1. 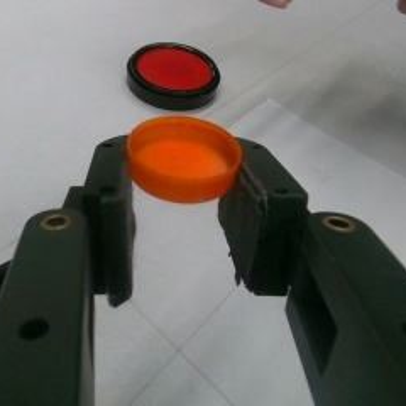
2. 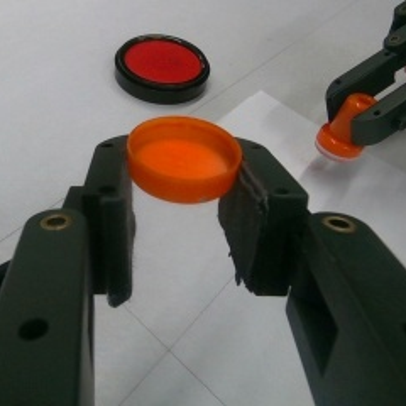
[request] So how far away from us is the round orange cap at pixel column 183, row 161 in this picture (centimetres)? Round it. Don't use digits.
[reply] eleven centimetres
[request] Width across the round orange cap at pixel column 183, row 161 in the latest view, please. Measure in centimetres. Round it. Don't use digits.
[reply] three centimetres
